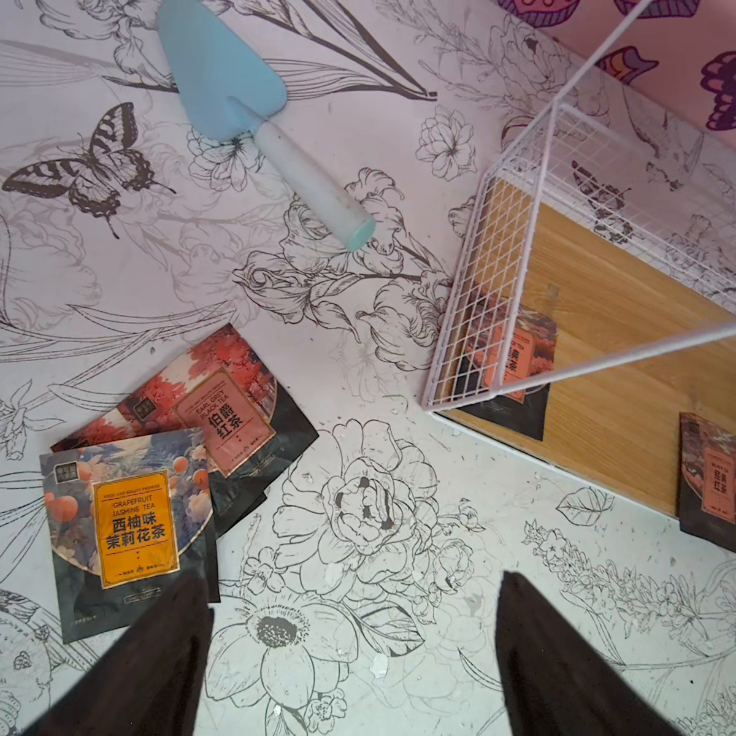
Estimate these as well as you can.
<question>With a left-right mirroring error, which side of the gripper would the light blue trowel show up on in the camera image, right or left?</question>
<answer>right</answer>
<question>If the gripper and the light blue trowel were listed in the camera's left-to-right order, would the light blue trowel come last?</question>
<answer>no</answer>
<question>Would lifting the orange-label tea bag seen at (130, 502) straight up in the picture leave it on the right side of the image?</question>
<answer>no</answer>
